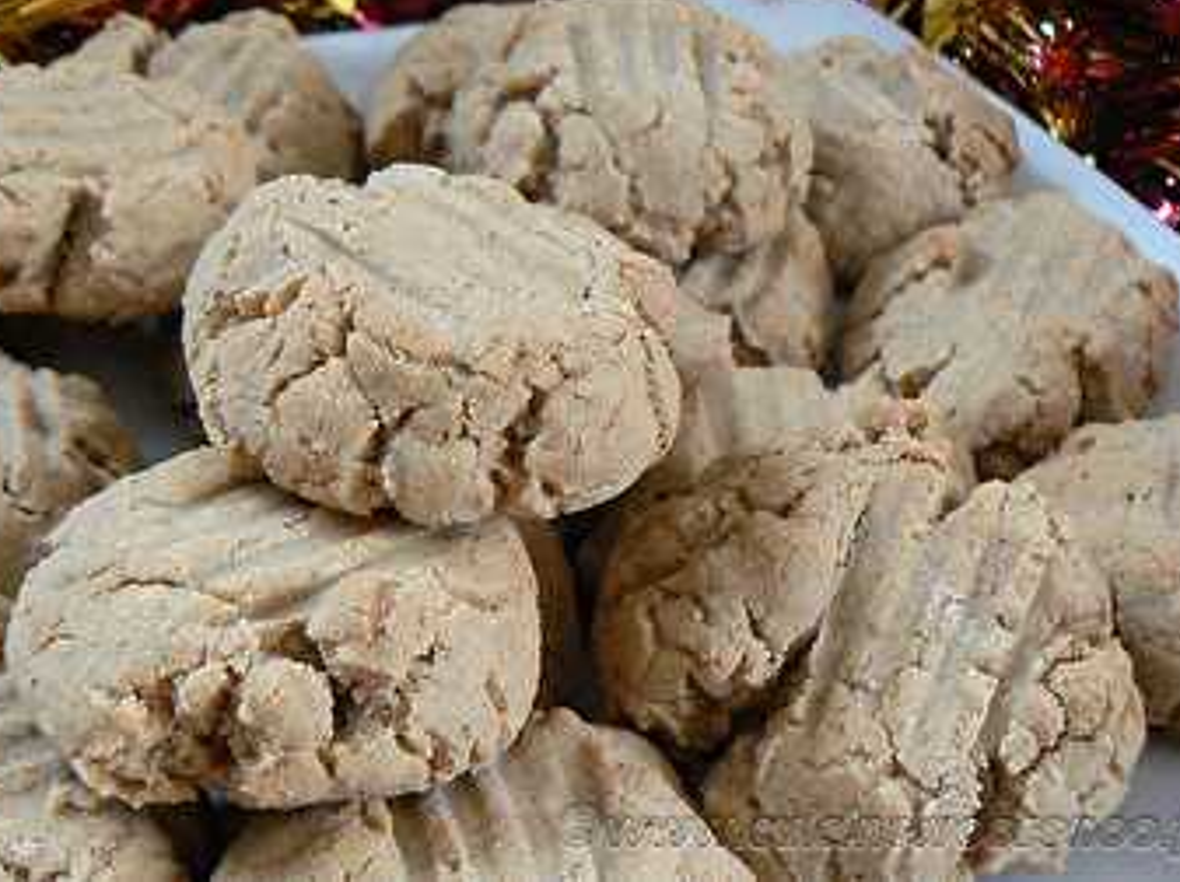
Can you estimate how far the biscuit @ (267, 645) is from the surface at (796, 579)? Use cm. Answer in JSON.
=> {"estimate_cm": 6.2}
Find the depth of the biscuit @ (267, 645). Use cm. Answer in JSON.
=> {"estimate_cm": 28.7}
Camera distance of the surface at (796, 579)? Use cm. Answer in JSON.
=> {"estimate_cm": 31.5}
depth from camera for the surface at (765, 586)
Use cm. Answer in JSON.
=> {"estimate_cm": 31.6}
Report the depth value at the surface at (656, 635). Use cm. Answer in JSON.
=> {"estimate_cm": 32.0}
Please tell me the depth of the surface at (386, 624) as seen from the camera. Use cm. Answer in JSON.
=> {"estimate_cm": 28.7}
